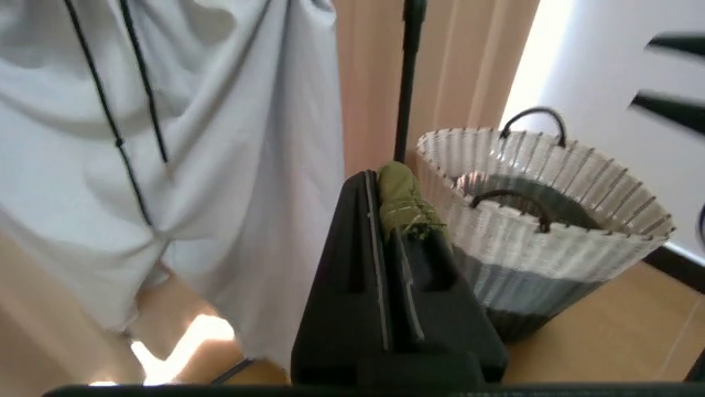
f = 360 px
From the camera's viewpoint, the closer of the spot at pixel (249, 269) and the spot at pixel (552, 121) is the spot at pixel (249, 269).
The distance from the camera to the spot at pixel (74, 259) is 42.8 centimeters.
From the viewpoint of this photo, the spot at pixel (373, 142) is 96.9 centimeters away.
